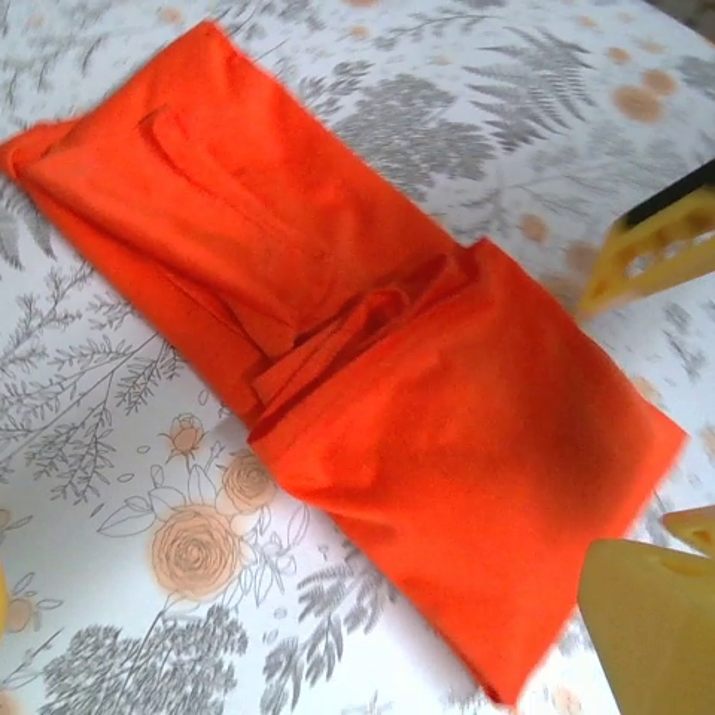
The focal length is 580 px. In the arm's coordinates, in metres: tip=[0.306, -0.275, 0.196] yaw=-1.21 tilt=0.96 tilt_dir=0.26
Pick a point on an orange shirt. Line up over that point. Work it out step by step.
Orange shirt: pixel (395, 386)
Going straight down, the gripper lands at: (235, 634)
Offset right in the image ~ 0.073 m
Offset up in the image ~ 0.108 m
Image right, in the arm's axes = (cos(yaw), sin(yaw)) = (cos(-1.21), sin(-1.21)) = (0.353, -0.936)
Image up, in the arm's axes = (-sin(yaw), cos(yaw)) = (0.936, 0.353)
Move = offset right * image right + offset up * image up = 0.073 * (0.353, -0.936) + 0.108 * (0.936, 0.353) = (0.127, -0.030) m
Goal = tip + move = (0.306, -0.275) + (0.127, -0.030) = (0.433, -0.305) m
Distance to move = sqrt(0.127**2 + (-0.030)**2) = 0.130 m
Lined up to begin with (within 0.02 m)? 0.130 >= 0.02, so no
